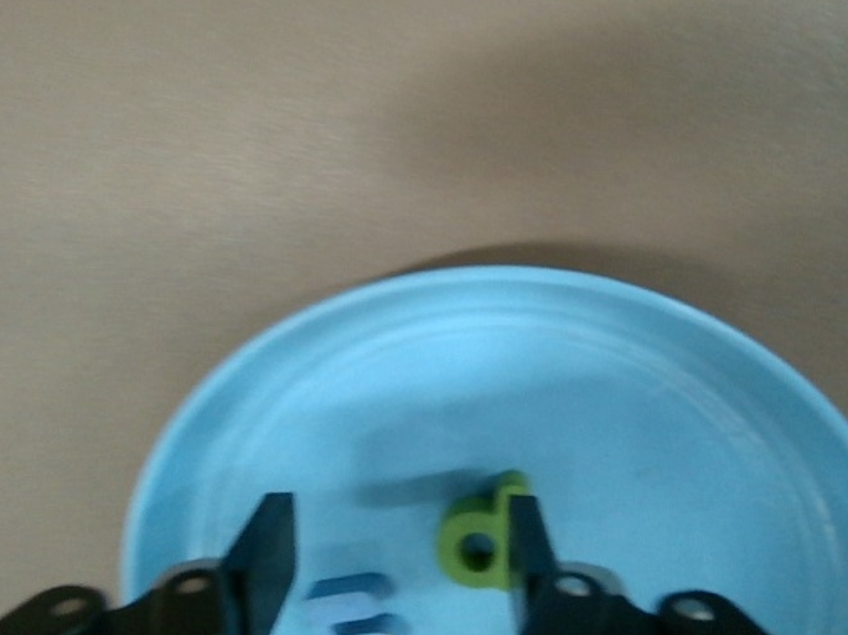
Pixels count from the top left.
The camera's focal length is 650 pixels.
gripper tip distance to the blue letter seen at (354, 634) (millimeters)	42
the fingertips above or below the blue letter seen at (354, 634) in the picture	above
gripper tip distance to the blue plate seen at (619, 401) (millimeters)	68
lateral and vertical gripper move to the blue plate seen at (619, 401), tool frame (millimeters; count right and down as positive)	57, -37
